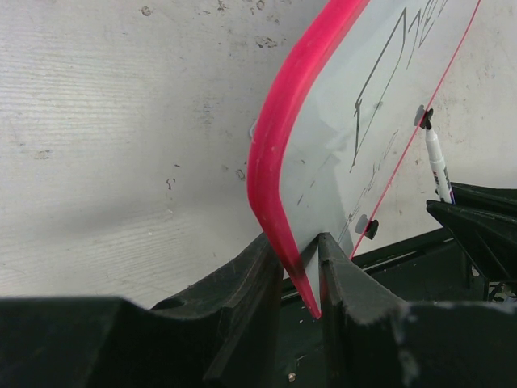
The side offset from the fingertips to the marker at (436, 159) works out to 9.6 centimeters right.
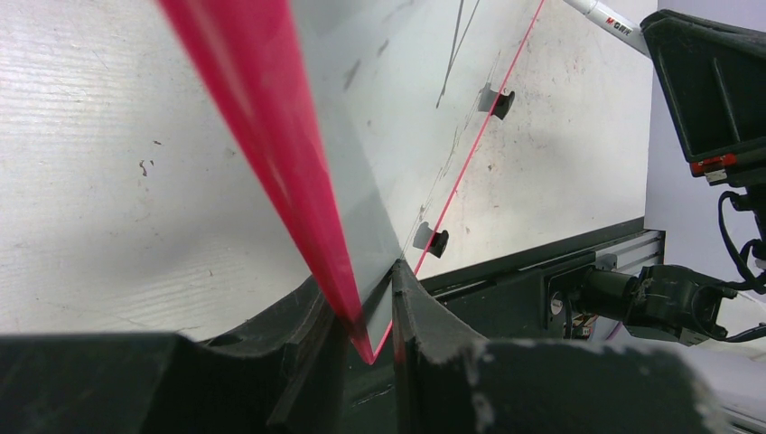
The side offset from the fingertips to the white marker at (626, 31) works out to 14.3 centimeters right.
